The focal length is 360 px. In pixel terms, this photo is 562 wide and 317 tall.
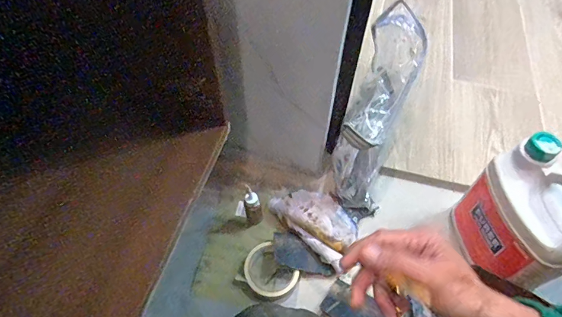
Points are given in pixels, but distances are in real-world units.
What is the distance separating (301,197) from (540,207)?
1.270 feet

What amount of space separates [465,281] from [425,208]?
0.483 meters

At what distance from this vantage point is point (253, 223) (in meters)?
0.696

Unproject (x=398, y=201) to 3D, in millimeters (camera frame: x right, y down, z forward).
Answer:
(252, 92, 770)

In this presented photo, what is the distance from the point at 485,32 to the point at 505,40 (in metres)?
0.056

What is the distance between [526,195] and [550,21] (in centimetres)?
88.3

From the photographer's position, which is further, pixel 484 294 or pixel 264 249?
pixel 264 249

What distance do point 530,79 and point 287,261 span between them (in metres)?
0.799

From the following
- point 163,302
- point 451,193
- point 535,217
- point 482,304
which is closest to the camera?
point 482,304

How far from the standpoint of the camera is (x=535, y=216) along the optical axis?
0.500 metres

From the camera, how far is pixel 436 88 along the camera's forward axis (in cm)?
87.4

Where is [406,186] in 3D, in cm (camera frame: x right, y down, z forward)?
(26.6, 5.8, 76.1)

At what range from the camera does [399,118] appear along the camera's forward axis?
80.8cm

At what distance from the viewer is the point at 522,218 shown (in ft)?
1.661

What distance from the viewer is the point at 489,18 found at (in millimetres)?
1065

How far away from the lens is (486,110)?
85.7 cm

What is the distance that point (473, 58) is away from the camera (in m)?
0.988

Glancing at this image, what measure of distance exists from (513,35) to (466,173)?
1.799 feet

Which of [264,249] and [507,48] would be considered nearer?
[264,249]

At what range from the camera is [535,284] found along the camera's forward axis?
64.1 cm

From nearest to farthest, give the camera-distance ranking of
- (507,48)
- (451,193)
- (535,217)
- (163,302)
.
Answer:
(535,217) < (163,302) < (451,193) < (507,48)

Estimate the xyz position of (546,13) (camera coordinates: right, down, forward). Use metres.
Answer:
(0.810, -0.441, 1.096)

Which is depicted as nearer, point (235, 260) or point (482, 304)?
point (482, 304)
